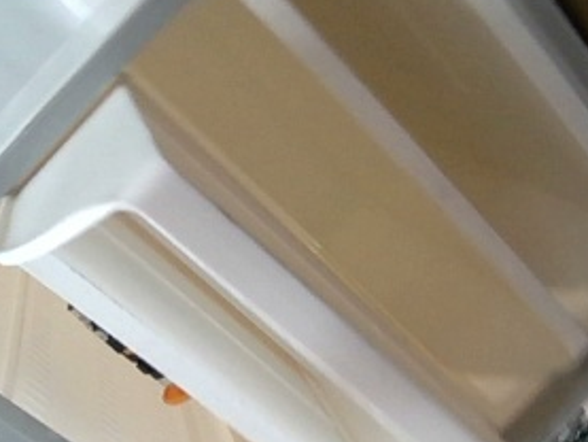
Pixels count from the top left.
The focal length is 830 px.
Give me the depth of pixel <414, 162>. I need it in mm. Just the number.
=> 356
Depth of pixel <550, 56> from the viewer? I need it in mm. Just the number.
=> 352
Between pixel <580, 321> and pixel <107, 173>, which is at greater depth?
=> pixel <580, 321>
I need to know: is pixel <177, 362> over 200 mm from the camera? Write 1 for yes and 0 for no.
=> 1
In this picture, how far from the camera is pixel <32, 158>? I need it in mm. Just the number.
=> 308
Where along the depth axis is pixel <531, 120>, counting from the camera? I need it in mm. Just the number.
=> 393
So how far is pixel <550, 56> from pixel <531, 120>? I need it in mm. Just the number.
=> 47
